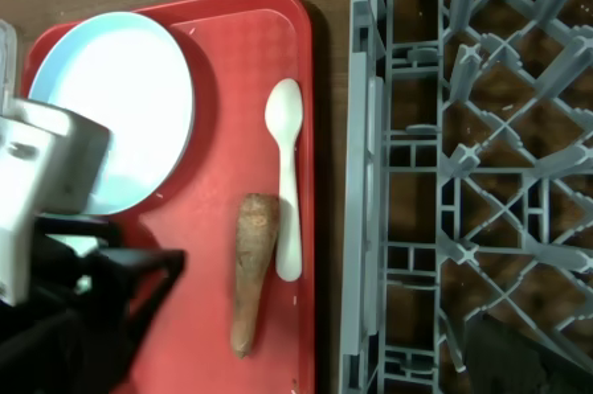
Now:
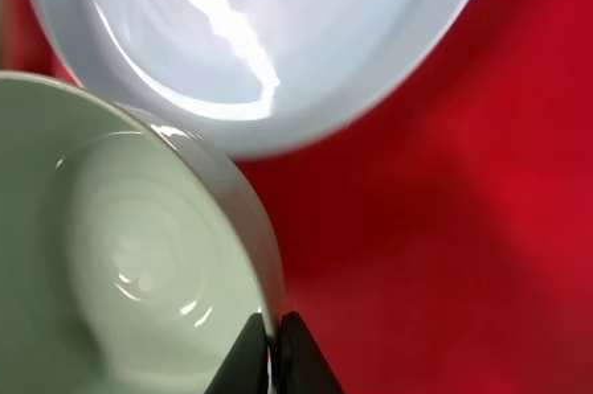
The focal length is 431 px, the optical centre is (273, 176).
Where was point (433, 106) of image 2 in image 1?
[190, 187]
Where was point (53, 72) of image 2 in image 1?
hidden
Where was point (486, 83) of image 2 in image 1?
[205, 176]
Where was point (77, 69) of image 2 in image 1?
hidden
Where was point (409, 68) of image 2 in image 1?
[172, 172]
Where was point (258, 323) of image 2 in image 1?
on the gripper
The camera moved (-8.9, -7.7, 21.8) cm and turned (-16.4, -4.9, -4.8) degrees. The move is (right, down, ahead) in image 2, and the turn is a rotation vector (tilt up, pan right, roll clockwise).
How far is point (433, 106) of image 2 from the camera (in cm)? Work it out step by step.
Same point in image 1: (190, 187)
Lens distortion: small
With the camera's turn undone = (190, 187) rotated by (16.4, 4.9, 4.8) degrees = (230, 56)
Disparity in x = 230 - 433 = -203 px
Pixels from centre = 230 - 273 = -43 px
Depth = (focal length · move right - pixels from centre · move ahead) / disparity = (431 · (-8.9) - (-43) · 21.8) / (-203) = (-3835.9 - (-937.4)) / (-203) = -2898.5 / (-203) = 14.3 cm
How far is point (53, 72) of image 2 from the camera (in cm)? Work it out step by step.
Same point in image 1: hidden, so can't triangulate
Depth ≈ 20.9 cm
